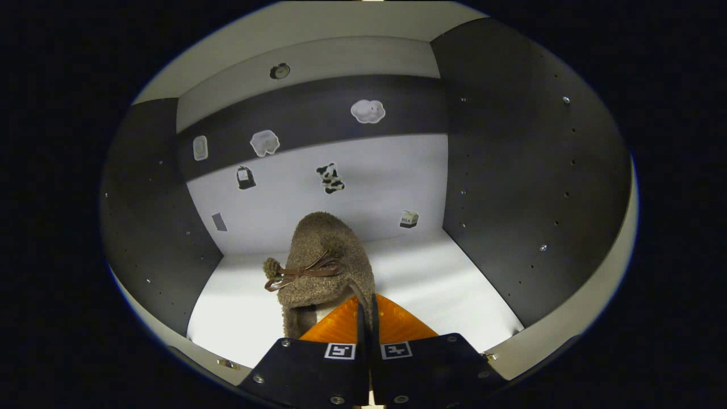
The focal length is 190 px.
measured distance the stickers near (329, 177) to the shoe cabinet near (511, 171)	0.26m
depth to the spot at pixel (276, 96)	0.21m
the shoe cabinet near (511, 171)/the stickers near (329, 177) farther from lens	The stickers
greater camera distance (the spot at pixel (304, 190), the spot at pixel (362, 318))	The spot at pixel (304, 190)
